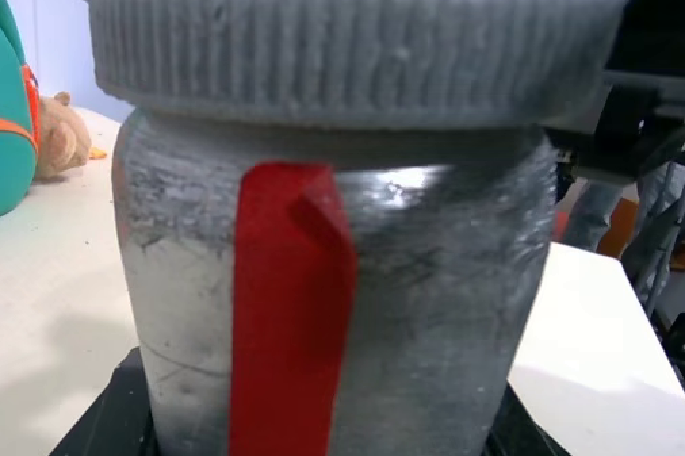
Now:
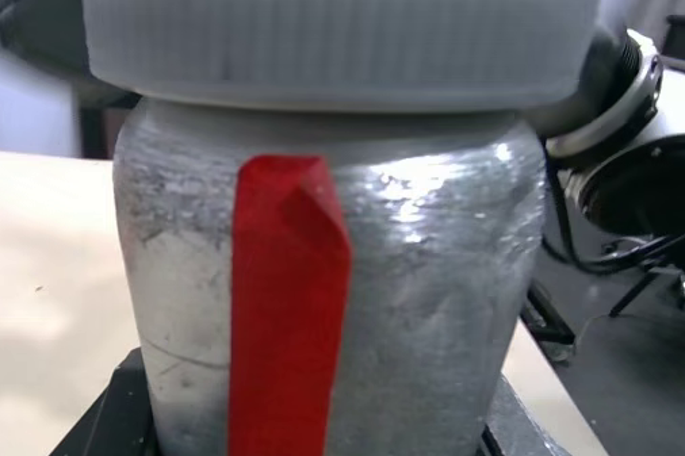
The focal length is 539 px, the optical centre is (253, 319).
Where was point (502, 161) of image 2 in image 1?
moved
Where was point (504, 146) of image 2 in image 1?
moved
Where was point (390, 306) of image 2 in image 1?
moved
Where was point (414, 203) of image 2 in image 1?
moved
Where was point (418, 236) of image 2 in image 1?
moved
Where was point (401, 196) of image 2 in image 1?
moved
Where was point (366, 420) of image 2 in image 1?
moved
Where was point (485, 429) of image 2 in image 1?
on the gripper
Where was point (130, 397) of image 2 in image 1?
on the gripper
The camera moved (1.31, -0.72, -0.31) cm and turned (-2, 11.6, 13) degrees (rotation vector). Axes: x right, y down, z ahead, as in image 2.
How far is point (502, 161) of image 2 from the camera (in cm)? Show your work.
Same point in image 1: it moved, so can't triangulate
Estimated depth ~ 5.5 cm
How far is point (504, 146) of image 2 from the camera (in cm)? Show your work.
Same point in image 1: it moved, so can't triangulate
Estimated depth ~ 5.5 cm
